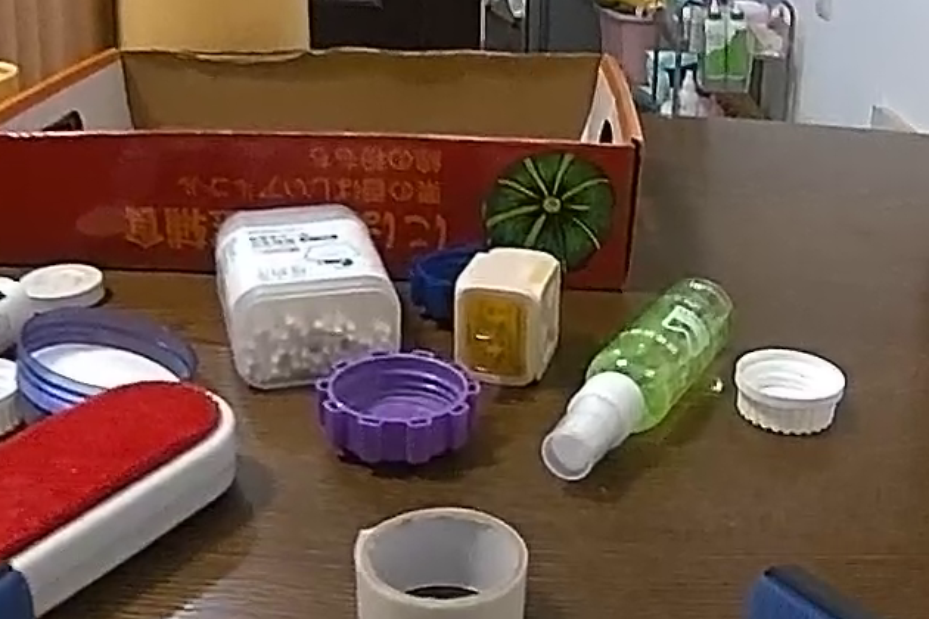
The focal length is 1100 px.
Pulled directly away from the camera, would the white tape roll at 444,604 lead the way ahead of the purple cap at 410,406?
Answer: no
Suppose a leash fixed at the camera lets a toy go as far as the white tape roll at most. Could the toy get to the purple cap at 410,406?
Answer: no
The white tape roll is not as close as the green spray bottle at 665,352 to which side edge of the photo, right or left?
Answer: right
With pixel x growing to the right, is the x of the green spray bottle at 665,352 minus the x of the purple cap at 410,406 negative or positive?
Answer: positive
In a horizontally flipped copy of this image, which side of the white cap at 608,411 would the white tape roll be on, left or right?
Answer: right
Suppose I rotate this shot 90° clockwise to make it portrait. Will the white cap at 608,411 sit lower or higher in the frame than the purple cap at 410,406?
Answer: lower
